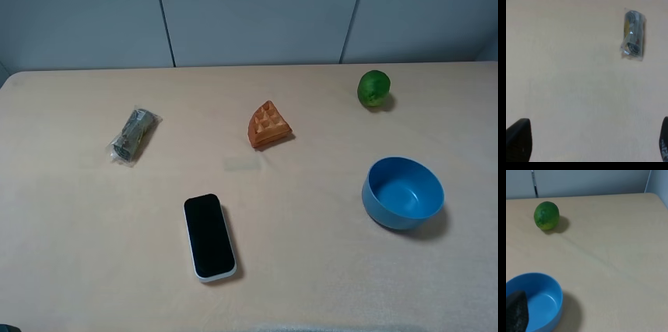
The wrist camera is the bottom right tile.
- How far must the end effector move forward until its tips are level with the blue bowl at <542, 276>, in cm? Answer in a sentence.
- For the fingertips to be even with the blue bowl at <542, 276>, the arm must advance 24.4 cm.
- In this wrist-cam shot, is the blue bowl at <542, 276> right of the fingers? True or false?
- false
